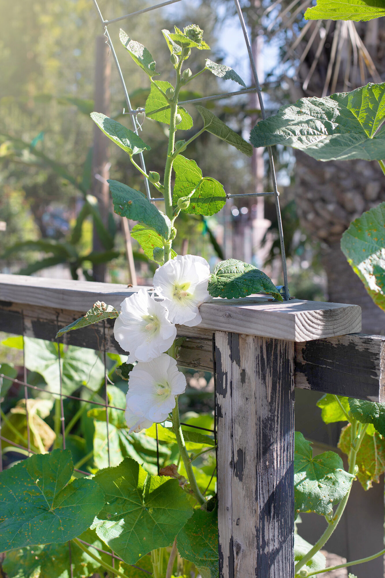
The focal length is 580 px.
The camera depth at the spot at pixel 211,191 is 70.4cm.
distance from the large green leaf at pixel 140,511 to the hairy stem at pixel 344,501 is roughly 26.1cm
The 3D distance between the green plant stem at pixel 185,454 and the spot at pixel 359,366 comes to 24.7cm.
The distance from the camera to the green plant stem at pixel 185,454 is 71.6cm.
The distance from the camera to the large green leaf at pixel 140,511 is 72.2cm.
The real-world distance between the white hollyhock flower at pixel 183,287 and the spot at pixel 205,185 is approximately 13.7cm.
The distance from the camera to the hairy stem at pixel 344,501 is 74.9cm.
The depth of the spot at pixel 161,488 exceeds that of the spot at pixel 359,366 by 13.1cm.
